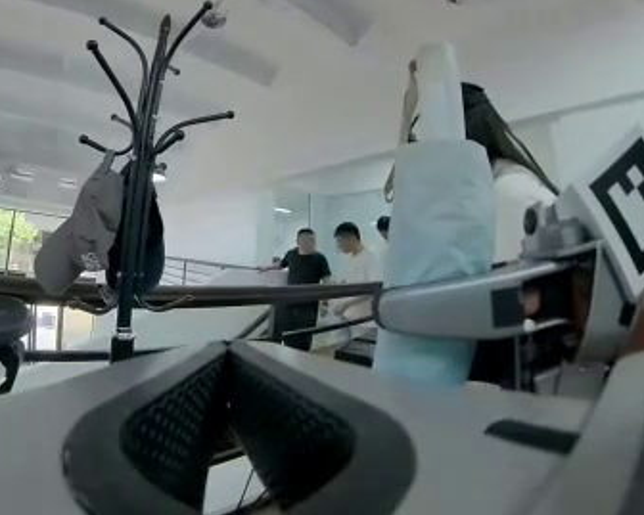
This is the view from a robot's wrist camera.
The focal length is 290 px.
> If you measured straight from the umbrella seen at (436, 232) to the spot at (378, 52) with a ruler, what would you get?
1. 136.3 inches
2. 268.9 inches
1
> If you measured straight from the black coat stand seen at (142, 163) to the spot at (2, 12) with a ruler, what would you get?
1. 153.7 inches
2. 106.0 inches
3. 222.7 inches
1
> If you measured straight from the spot at (261, 0) to the spot at (108, 274) with a ruler, what would you get?
1. 64.7 inches
2. 113.6 inches
2
> If you measured straight from the spot at (85, 20) to the spot at (221, 54) with a ruler, what would you get?
1. 111.3 inches
2. 69.2 inches
2
